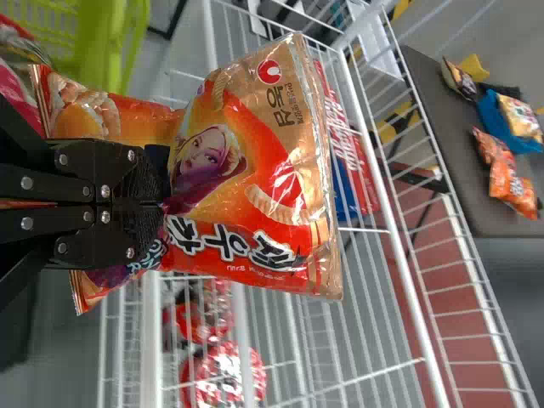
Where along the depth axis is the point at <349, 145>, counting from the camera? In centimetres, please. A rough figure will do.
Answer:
51cm.
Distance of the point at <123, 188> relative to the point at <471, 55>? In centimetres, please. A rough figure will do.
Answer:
186cm.
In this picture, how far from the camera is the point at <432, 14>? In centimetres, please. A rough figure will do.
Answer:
145cm.
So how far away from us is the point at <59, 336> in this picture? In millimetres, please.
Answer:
992mm.
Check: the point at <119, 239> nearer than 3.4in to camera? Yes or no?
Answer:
No.
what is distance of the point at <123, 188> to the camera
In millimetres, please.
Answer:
149mm.
